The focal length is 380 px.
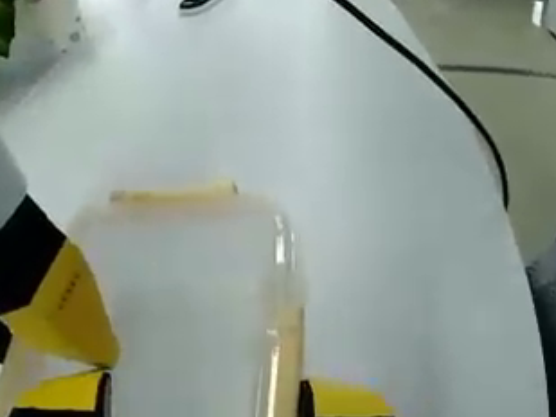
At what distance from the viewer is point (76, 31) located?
1.512ft

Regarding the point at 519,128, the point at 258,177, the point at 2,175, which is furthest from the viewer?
the point at 519,128

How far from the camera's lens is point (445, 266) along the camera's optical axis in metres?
0.210

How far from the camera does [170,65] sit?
1.332ft

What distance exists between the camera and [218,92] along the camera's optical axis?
35.1 centimetres

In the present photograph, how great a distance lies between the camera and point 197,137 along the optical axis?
0.309 metres

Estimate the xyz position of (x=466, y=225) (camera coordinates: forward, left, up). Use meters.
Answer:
(0.226, -0.124, -0.011)

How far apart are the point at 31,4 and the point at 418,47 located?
50.1 cm

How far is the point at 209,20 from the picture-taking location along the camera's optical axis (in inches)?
18.97

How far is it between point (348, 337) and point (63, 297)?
14.7 cm

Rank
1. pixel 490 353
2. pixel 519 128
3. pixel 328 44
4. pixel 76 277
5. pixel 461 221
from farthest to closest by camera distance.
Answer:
pixel 519 128, pixel 328 44, pixel 461 221, pixel 490 353, pixel 76 277

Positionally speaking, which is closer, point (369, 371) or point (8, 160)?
point (8, 160)

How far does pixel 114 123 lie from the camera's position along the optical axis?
1.127ft

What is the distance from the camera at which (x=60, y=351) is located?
92 mm

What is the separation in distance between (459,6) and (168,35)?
8.665 ft

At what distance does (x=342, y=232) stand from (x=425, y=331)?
8.0cm

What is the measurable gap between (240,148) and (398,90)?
0.155 meters

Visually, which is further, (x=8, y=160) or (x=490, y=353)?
(x=490, y=353)

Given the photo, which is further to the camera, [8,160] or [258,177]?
[258,177]

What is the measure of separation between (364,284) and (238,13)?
0.431 metres

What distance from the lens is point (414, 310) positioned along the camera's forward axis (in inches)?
7.73

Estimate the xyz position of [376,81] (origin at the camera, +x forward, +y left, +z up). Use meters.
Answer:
(0.335, -0.096, 0.116)

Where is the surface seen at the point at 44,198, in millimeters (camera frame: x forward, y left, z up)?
(286, 201, 8)
